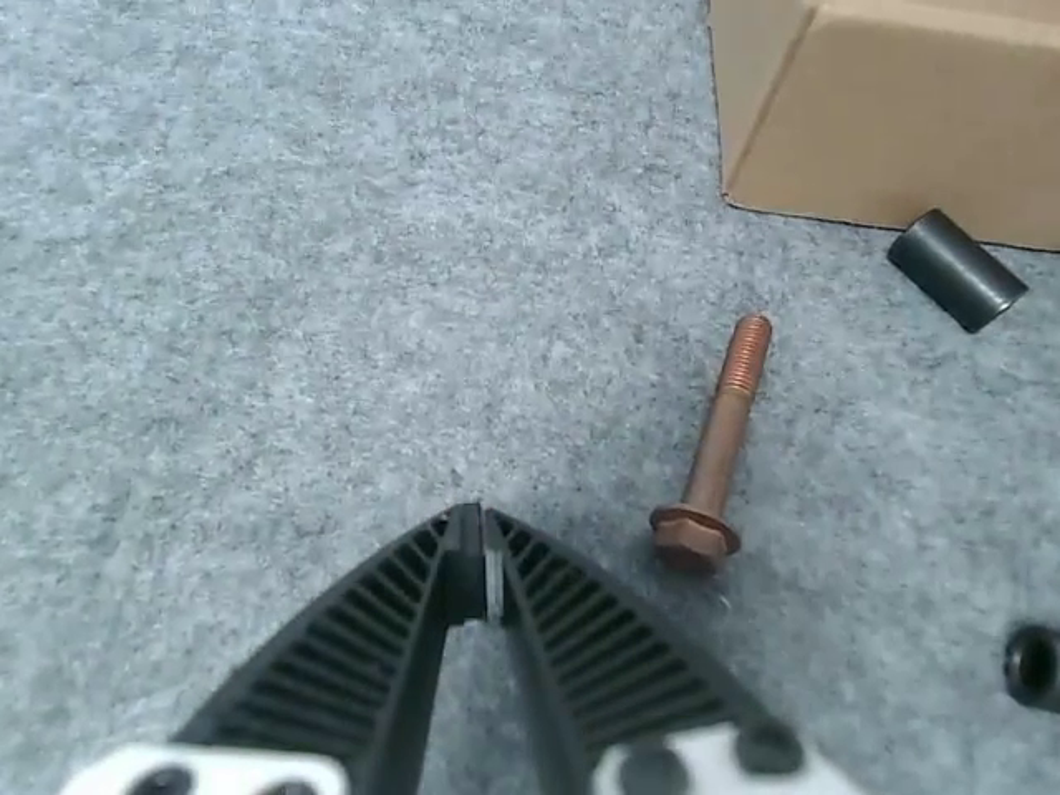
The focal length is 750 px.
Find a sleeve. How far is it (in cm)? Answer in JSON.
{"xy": [956, 270], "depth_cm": 21.0}
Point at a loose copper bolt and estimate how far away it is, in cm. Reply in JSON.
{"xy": [716, 438], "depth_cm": 18.3}
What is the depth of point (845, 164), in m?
0.208
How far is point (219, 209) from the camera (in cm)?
20.9
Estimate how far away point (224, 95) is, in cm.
22.8
